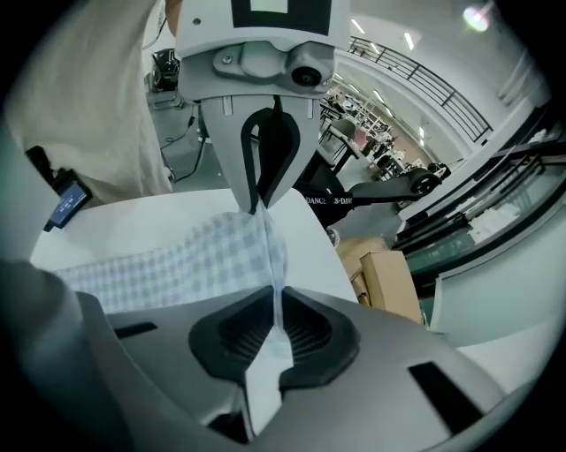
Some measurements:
Query: Determine whether pixel (249,216) is positioned at a distance of less than 24 cm from the camera. Reply YES or NO.
Result: YES.
Query: Can you tell how far pixel (393,192) is from the camera (centimetres)? Roughly is fine.
Result: 58 cm.
Query: Tell me the distance from the camera to pixel (351,105). In centimetres, please. Roughly is fine.
Result: 333 cm.
